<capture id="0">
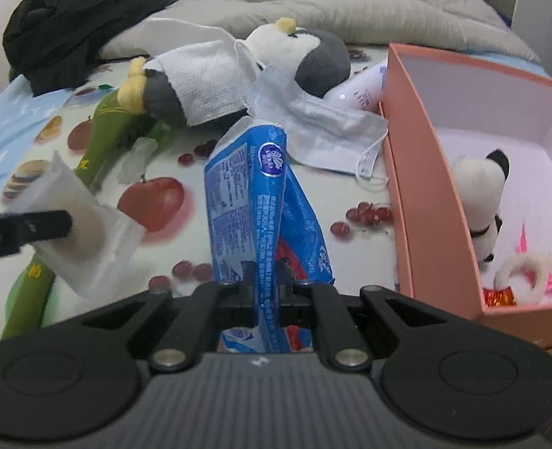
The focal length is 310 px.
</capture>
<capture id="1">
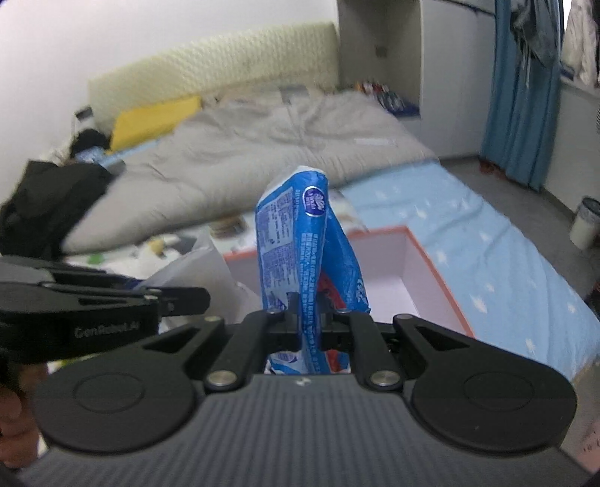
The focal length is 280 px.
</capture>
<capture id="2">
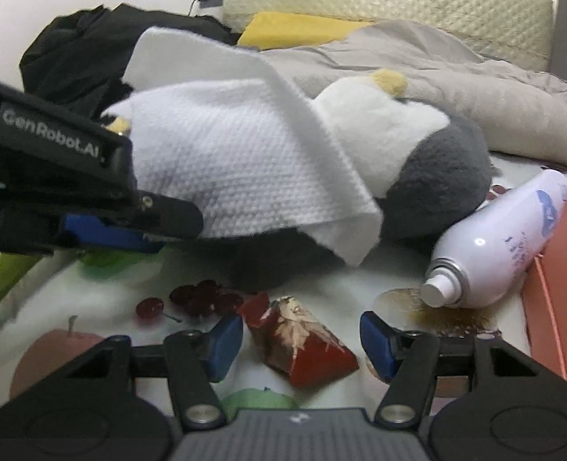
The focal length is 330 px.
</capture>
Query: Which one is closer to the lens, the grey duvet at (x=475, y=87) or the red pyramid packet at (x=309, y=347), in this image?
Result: the red pyramid packet
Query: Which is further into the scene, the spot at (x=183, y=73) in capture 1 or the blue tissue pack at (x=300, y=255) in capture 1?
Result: the spot at (x=183, y=73) in capture 1
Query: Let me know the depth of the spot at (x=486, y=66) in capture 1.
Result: 149.7 centimeters
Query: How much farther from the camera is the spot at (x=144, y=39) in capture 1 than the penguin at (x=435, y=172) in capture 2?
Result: 115.8 centimeters
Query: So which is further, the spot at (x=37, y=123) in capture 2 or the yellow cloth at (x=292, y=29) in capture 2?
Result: the yellow cloth at (x=292, y=29) in capture 2
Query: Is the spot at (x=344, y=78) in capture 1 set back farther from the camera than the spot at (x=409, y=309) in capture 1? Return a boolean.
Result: true
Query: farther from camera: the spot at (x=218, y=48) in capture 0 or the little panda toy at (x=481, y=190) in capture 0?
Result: the spot at (x=218, y=48) in capture 0
